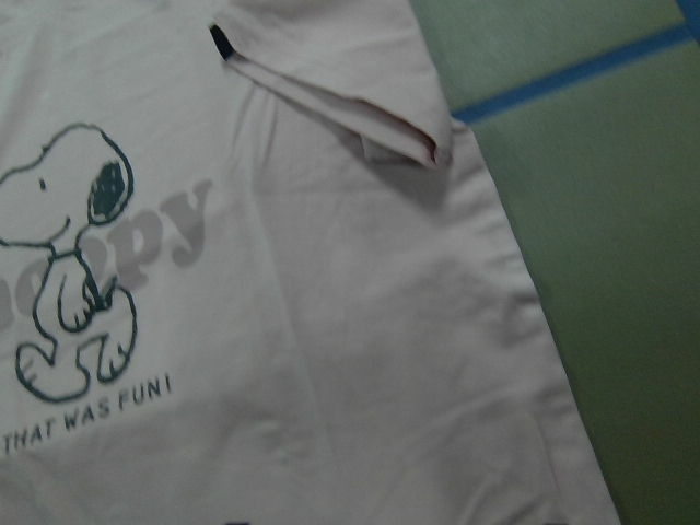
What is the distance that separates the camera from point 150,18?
0.325m

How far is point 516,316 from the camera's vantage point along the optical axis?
23.0 cm

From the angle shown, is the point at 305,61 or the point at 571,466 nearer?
the point at 571,466

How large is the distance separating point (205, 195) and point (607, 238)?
0.209 meters

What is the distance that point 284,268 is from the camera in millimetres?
265

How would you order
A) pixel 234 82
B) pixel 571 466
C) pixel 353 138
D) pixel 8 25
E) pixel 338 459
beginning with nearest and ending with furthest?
pixel 571 466
pixel 338 459
pixel 353 138
pixel 234 82
pixel 8 25

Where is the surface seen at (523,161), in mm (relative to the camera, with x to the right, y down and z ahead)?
(82, -48, 243)

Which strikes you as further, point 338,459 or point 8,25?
point 8,25

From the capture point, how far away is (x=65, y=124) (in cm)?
32.8

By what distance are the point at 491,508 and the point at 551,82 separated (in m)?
0.199

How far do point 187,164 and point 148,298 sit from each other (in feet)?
0.262

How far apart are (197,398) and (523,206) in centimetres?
19.1

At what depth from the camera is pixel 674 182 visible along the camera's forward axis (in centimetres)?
22.3

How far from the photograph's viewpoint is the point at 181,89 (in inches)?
12.08

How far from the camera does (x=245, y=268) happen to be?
0.890 ft

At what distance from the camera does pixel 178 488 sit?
0.848 feet

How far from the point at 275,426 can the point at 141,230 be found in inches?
5.43

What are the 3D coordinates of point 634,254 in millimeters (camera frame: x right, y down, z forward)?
(124, -3, 222)

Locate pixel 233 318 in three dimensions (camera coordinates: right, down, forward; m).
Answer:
(-0.062, 0.031, 0.268)

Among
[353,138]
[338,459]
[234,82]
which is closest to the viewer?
[338,459]

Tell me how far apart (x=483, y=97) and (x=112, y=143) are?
22.3 cm

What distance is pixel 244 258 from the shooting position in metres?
0.273

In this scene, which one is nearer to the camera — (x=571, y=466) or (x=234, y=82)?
(x=571, y=466)
